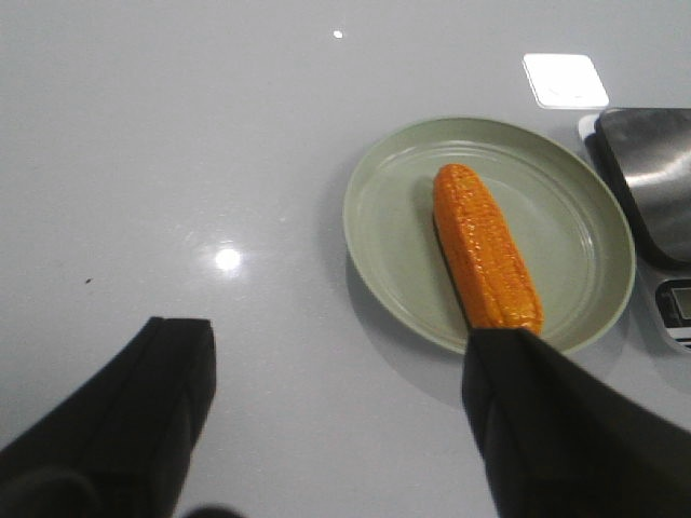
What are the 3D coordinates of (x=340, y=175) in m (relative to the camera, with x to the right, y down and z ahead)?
(-0.004, -0.045, 0.399)

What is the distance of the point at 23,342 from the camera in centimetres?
30.9

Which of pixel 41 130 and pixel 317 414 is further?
pixel 41 130

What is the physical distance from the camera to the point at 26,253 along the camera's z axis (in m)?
0.340

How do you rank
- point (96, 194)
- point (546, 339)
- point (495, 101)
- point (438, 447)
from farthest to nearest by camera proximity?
point (495, 101), point (96, 194), point (546, 339), point (438, 447)

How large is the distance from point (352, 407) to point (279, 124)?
22.6cm

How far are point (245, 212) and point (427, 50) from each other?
24.1 cm

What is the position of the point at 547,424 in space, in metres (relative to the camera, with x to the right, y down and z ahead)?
(0.032, 0.030, 0.084)

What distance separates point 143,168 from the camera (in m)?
0.384

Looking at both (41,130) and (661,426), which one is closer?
(661,426)

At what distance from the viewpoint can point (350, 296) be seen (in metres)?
0.347

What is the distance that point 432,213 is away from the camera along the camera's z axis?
1.252 feet

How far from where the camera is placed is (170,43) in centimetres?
45.9

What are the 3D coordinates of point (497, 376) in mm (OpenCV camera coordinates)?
(27, 25, 94)

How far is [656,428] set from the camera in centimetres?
7.5

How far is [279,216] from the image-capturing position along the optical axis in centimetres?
37.4

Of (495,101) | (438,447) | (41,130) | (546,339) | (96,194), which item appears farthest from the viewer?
(495,101)

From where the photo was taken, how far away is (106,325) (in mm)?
320

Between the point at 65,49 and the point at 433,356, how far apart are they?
38.4 cm

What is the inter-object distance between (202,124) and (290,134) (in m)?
0.069

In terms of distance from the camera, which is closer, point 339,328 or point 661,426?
point 661,426

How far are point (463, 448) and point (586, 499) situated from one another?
9.68 inches

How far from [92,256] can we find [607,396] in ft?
1.086
